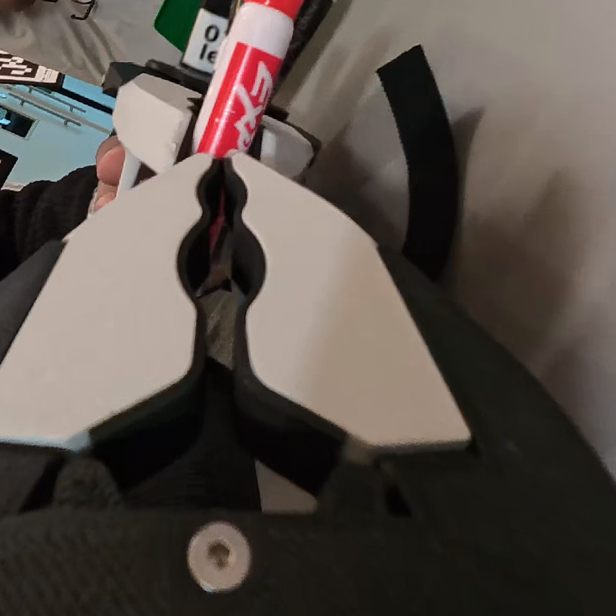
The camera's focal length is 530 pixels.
- Could you check which is nearer to the camera, the surface at (564, 159) or the surface at (425, 132)?
= surface at (564, 159)
- Could you check which is nearer to the camera, the surface at (422, 398) or the surface at (327, 28)?
= surface at (422, 398)
- Could you check which is nearer to the camera, the surface at (92, 94) or the surface at (299, 330)?
= surface at (299, 330)
- Work out how far the surface at (531, 213) is from the camera's viewpoint. Answer in cm. Digits only.
= 17
- What's the spatial distance between the surface at (564, 159) and the surface at (299, 330), in cm? Digits only.
= 12
